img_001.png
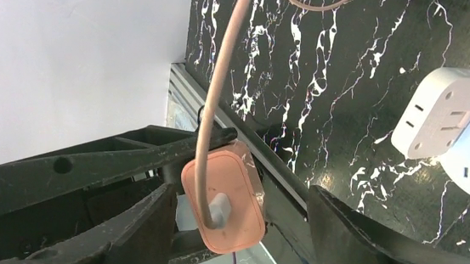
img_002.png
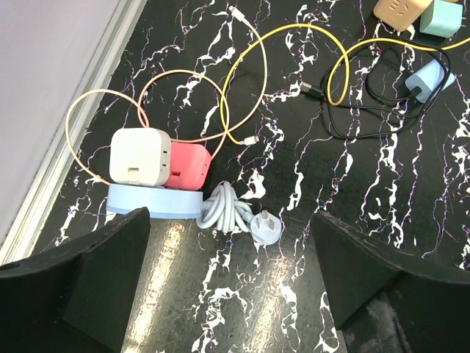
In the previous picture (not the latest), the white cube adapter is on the right.
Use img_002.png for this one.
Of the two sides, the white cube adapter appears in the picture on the left.
